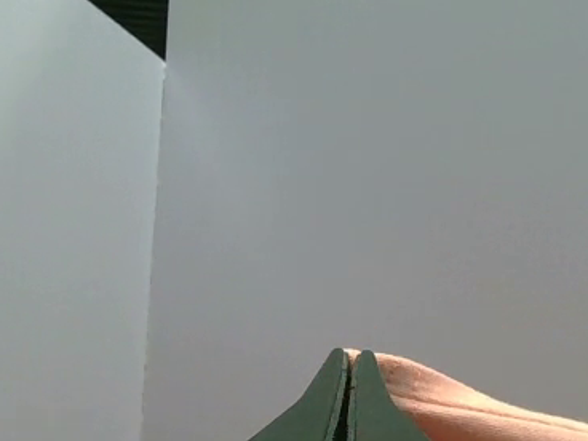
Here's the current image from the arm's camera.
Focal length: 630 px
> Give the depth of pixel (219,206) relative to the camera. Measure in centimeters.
67.5cm
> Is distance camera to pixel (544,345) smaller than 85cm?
yes
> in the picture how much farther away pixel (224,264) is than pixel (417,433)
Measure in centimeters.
58.0cm
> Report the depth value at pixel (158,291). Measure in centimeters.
68.1cm
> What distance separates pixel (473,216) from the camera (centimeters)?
62.5cm
